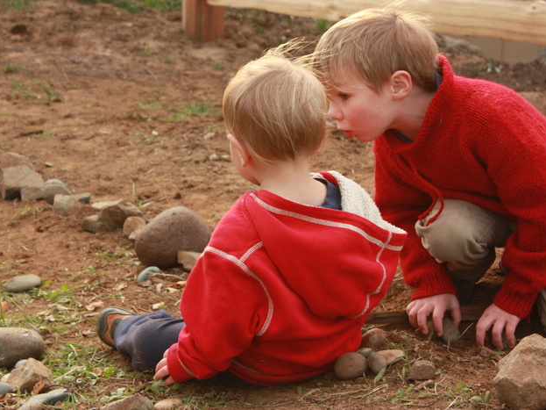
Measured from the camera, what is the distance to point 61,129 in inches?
426

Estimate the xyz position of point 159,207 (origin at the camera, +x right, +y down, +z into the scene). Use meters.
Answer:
(-0.70, 0.02, 8.25)

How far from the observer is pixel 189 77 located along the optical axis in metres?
13.7

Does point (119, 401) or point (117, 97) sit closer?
point (119, 401)

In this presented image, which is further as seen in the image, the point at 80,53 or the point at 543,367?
the point at 80,53

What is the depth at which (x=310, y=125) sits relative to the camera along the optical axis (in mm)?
4138

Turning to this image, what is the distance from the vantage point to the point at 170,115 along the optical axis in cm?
1152

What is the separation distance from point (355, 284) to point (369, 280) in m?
0.07

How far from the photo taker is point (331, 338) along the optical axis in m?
4.58

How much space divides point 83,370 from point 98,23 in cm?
1181

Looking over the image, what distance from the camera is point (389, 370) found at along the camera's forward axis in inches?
183

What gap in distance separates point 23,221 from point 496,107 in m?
3.91

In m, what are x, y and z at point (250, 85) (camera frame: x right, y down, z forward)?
(-0.07, -0.37, 4.11)

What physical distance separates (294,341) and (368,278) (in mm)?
327

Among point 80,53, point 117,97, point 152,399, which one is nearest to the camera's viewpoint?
point 152,399

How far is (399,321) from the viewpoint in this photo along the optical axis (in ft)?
18.2

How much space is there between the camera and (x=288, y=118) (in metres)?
4.08

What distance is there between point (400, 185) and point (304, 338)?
1565 mm

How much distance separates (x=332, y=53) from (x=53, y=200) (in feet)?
12.8

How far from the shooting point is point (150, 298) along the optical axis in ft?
20.6

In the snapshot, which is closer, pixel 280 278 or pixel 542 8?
pixel 280 278

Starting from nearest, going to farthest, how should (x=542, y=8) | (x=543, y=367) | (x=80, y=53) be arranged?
(x=543, y=367)
(x=542, y=8)
(x=80, y=53)

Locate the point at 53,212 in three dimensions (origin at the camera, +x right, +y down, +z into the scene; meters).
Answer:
(-1.34, 0.05, 8.11)
